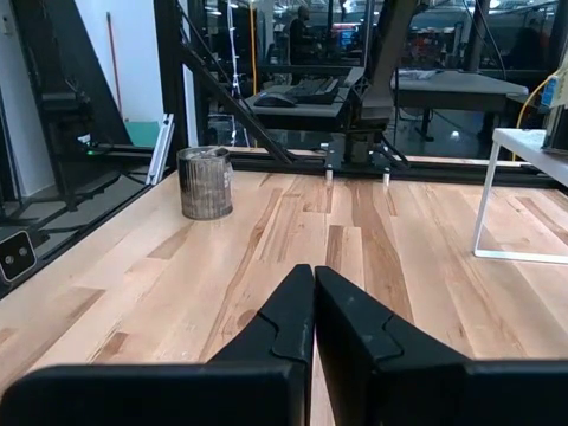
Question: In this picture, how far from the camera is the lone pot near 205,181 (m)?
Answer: 0.542 meters.

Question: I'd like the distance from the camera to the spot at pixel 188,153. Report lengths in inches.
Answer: 21.8 inches.

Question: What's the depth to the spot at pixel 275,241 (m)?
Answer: 0.501 meters.

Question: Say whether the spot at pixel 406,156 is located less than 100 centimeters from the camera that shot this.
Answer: Yep.

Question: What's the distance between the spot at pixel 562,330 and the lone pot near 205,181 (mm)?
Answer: 440 millimeters.

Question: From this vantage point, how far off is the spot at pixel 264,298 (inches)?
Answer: 15.3 inches.

